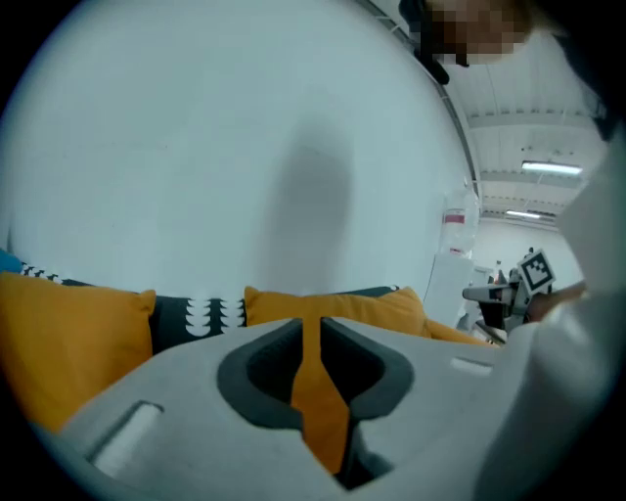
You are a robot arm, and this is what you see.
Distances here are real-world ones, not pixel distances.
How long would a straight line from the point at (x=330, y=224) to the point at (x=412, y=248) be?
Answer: around 55.0 centimeters
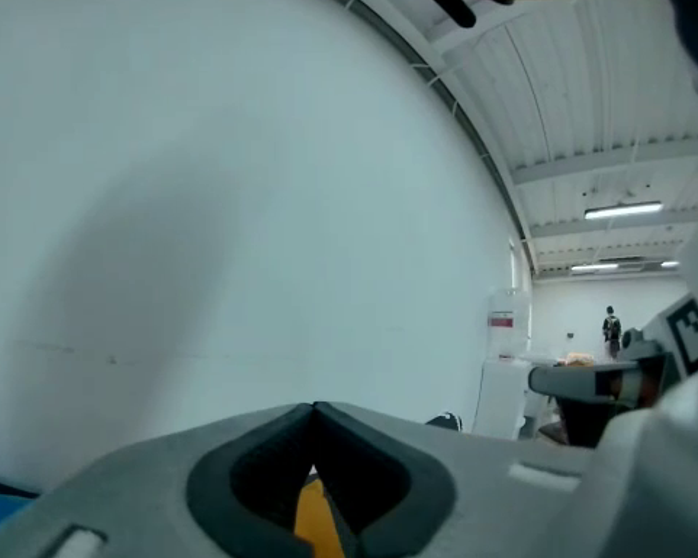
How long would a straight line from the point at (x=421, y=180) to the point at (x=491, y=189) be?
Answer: around 162.6 centimeters
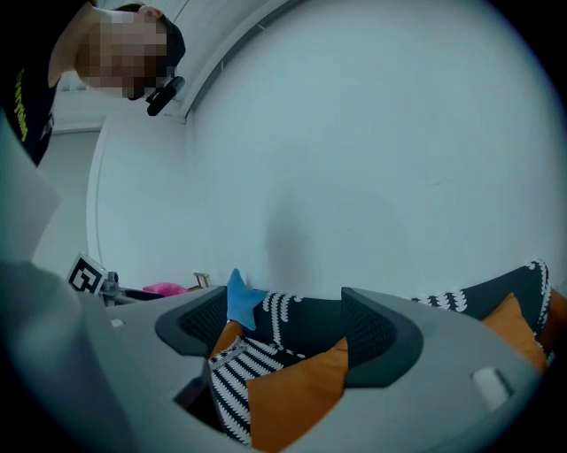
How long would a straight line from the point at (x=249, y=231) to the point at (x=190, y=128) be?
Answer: around 146.0 centimeters
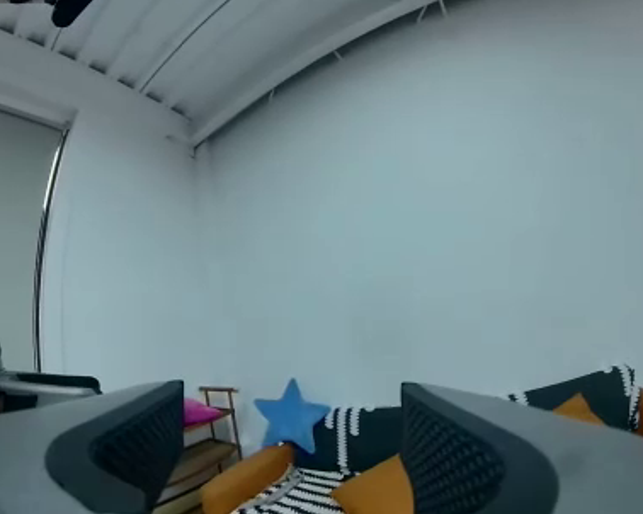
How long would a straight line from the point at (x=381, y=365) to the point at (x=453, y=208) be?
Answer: around 76.0 centimeters
